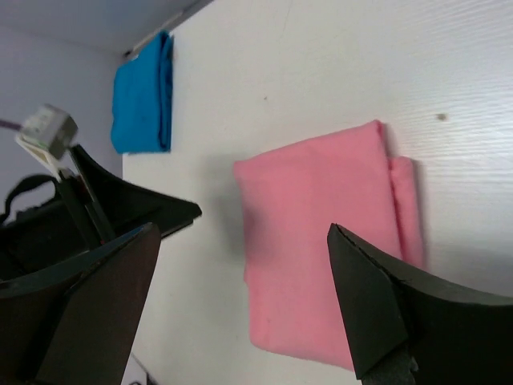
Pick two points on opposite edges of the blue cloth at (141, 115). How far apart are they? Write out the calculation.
Physical size ≈ 19.2 cm
Endpoints: (140, 151), (143, 50)
Apparent size = √((143 - 140)² + (151 - 50)²) = 101 px
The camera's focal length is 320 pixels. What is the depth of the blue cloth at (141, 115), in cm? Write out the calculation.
Distance from the camera = focal length · physical size / apparent size = 320 · 19.2 / 101 = 60.8 cm
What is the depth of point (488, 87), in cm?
22.4
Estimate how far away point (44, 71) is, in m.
0.69
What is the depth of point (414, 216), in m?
0.26
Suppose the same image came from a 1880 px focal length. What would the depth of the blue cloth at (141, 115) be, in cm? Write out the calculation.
Distance from the camera = focal length · physical size / apparent size = 1880 · 19.2 / 101 = 357.4 cm
